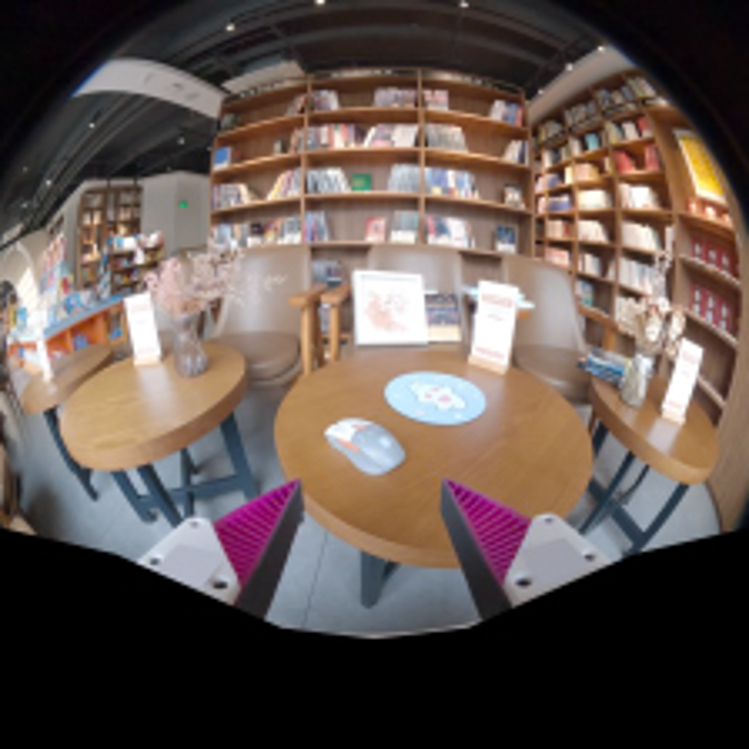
**Would you mind estimating how wide the pale computer mouse at [366, 443] is? Answer in centimeters. No need to be exact. Answer in JSON.**
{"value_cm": 6}

**How far does the round wooden table at [503, 476] lie from the point of view of this shot? Answer in centimeters. No need to be exact. Answer in JSON.**
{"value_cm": 37}

**Give an estimate of the distance between the round light-blue mouse mat at [436, 396] and the pale computer mouse at [366, 443]. Answer in centimeters. No need to be exact. Answer in JSON.**
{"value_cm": 23}

**Estimate the distance between the camera and the pale computer mouse at [366, 443]. Answer in centimeters. No need to be exact. Answer in JSON.**
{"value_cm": 39}

